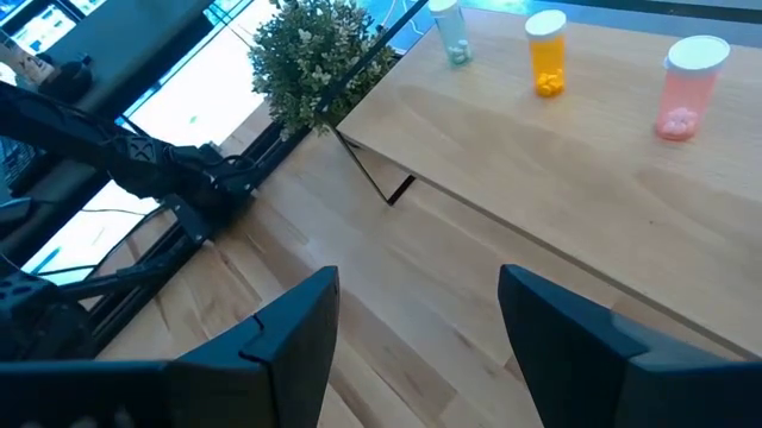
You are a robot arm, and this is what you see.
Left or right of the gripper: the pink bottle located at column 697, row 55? Right for the pink bottle located at column 697, row 55.
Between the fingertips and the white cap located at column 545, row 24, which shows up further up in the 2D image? In the 2D image, the white cap located at column 545, row 24 appears further up.
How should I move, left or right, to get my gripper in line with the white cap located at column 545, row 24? Right, that's it.
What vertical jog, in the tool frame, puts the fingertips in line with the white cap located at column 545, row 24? Go 3.4 inches up.
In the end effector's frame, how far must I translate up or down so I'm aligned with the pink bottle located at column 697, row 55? It's 2.5 inches up.
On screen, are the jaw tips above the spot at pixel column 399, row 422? Yes.
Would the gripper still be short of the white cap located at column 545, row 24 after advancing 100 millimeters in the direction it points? Yes.
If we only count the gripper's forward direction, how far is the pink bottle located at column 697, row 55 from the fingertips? 5.0 inches forward.
